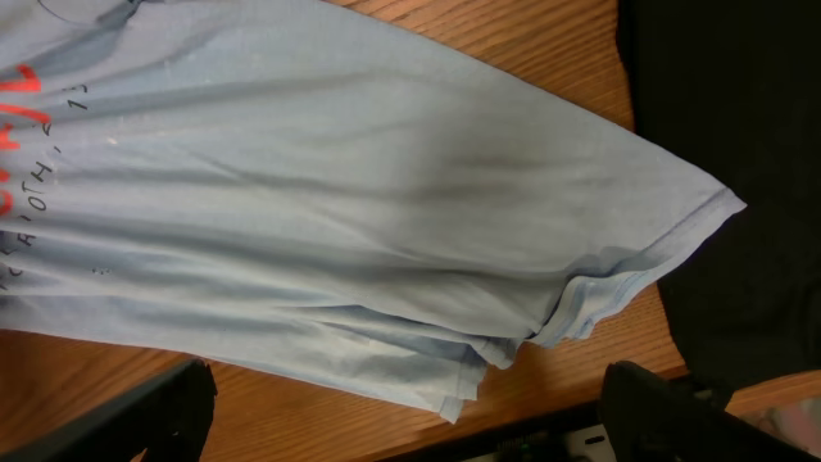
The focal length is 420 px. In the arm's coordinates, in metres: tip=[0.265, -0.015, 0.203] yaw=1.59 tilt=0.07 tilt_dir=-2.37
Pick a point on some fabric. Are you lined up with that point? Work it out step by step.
Fabric: at (321, 209)
Spot straight below the gripper: (423, 167)
Offset right in the image ≈ -0.074 m
Offset up in the image ≈ -0.033 m
Image right, in the arm's axes = (cos(yaw), sin(yaw)) = (cos(1.59), sin(1.59)) = (-0.019, 1.000)
Image up, in the arm's axes = (-sin(yaw), cos(yaw)) = (-1.000, -0.019)
Move = offset right · image right + offset up · image up = -0.074 · (-0.019, 1.000) + (-0.033) · (-1.000, -0.019) = (0.034, -0.073) m
Goal = tip + move = (0.265, -0.015) + (0.034, -0.073) = (0.299, -0.088) m
Length of the move = √(0.034² + (-0.073)²) = 0.081 m
Lined up (within 0.02 m)? 0.081 ≥ 0.02, so no
